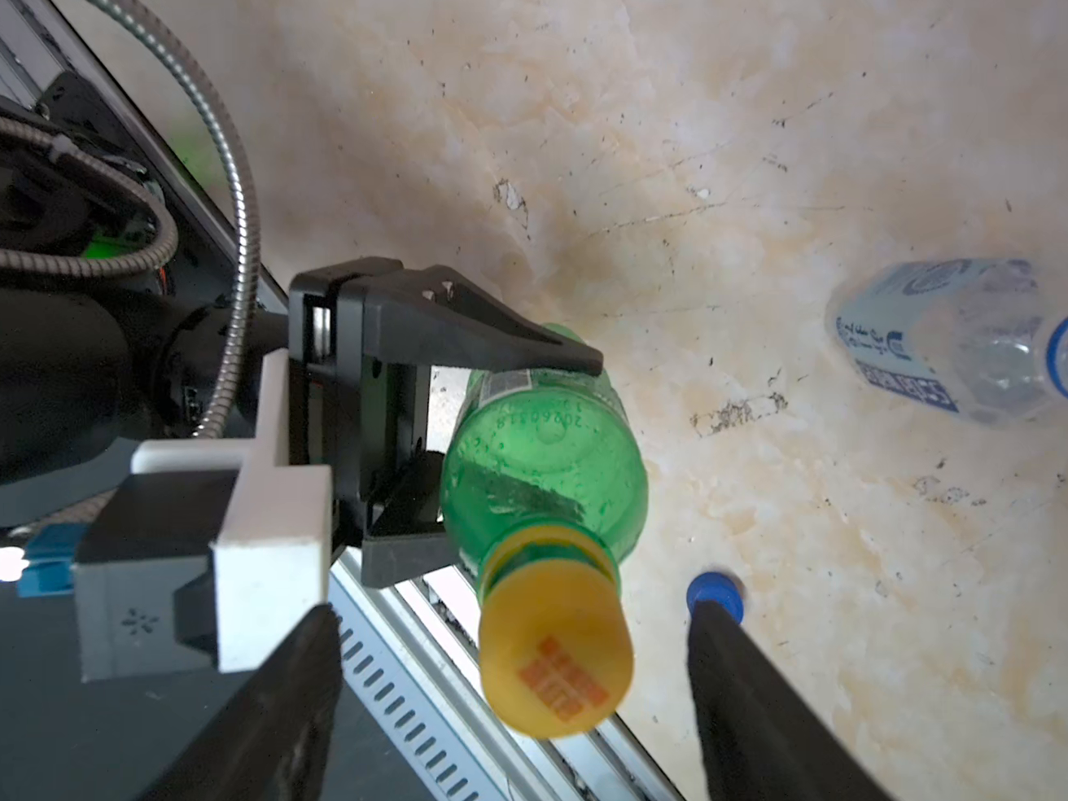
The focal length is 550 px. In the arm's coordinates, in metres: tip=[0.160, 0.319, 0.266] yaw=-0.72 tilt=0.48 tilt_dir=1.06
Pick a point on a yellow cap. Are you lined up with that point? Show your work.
Yellow cap: at (553, 664)
Spot straight below the gripper: (519, 644)
Gap right in the picture ≈ 0.006 m
Gap up in the picture ≈ -0.001 m
Picture right, in the arm's axes = (cos(yaw), sin(yaw)) = (cos(-0.72), sin(-0.72)) = (0.752, -0.659)
Picture up, in the arm's axes = (-sin(yaw), cos(yaw)) = (0.659, 0.752)
Move = gap right · picture right + gap up · picture up = 0.006 · (0.752, -0.659) + (-0.001) · (0.659, 0.752) = (0.004, -0.005) m
New position = tip + move = (0.160, 0.319) + (0.004, -0.005) = (0.164, 0.314) m
Distance to move = √(0.004² + (-0.005)²) = 0.006 m
Lined up (within 0.02 m)? 0.006 < 0.02, so yes
